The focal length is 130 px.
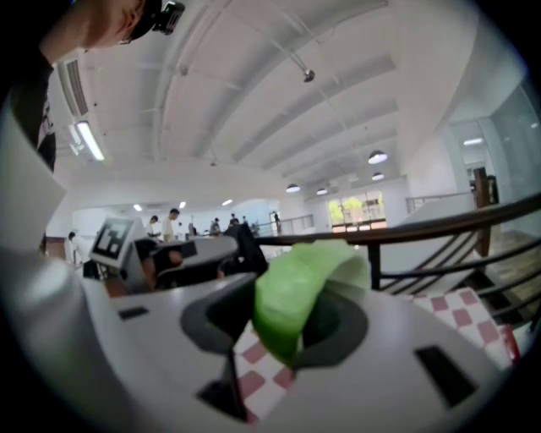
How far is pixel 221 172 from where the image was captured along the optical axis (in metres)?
4.324

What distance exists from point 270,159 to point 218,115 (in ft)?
9.445

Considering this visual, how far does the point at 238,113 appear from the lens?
2400 mm

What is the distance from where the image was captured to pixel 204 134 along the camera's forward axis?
294.3 centimetres

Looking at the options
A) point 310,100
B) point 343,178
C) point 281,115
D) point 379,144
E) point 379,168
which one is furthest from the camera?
point 343,178

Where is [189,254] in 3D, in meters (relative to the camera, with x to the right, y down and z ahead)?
(-0.096, 0.047, 0.128)

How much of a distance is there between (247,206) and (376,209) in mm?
6141

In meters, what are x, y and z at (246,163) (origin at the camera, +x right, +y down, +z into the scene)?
(-1.094, -2.089, 4.972)

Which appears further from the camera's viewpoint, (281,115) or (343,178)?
(343,178)

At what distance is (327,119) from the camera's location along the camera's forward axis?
305.9 cm

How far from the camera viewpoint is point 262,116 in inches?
112.12

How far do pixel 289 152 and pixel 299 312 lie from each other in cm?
527.5

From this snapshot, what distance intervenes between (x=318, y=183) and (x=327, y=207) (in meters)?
1.528

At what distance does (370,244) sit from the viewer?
486 millimetres

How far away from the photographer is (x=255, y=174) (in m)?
5.230

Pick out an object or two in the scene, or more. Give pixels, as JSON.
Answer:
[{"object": "light green leafy vegetable", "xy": [297, 292]}]

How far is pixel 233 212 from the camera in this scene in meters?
5.137

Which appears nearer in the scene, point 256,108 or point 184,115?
point 184,115
